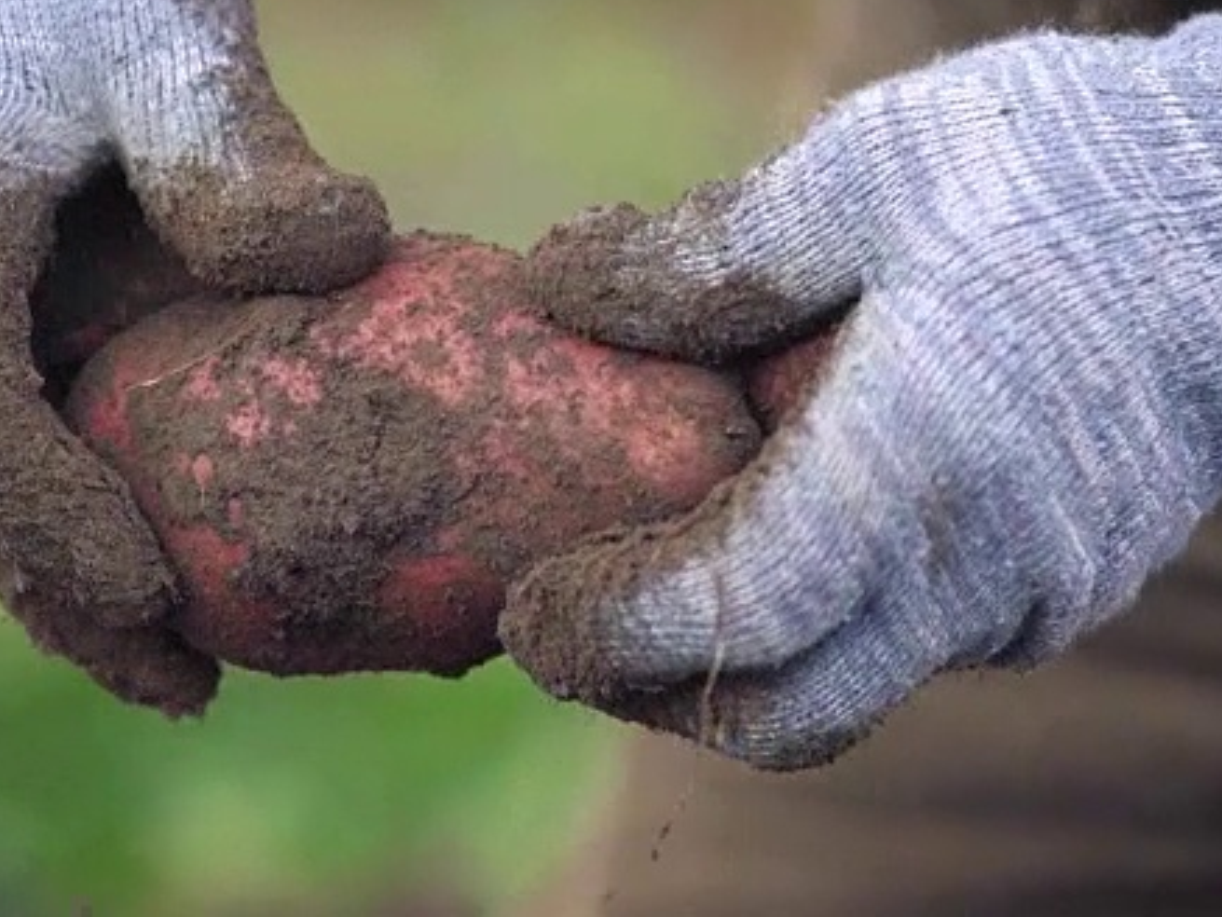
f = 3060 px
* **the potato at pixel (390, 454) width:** 78 mm
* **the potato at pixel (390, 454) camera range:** 557 mm
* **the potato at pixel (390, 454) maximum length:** 121 mm
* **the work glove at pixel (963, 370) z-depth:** 520 mm
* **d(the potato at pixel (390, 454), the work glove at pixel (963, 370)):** 108 mm
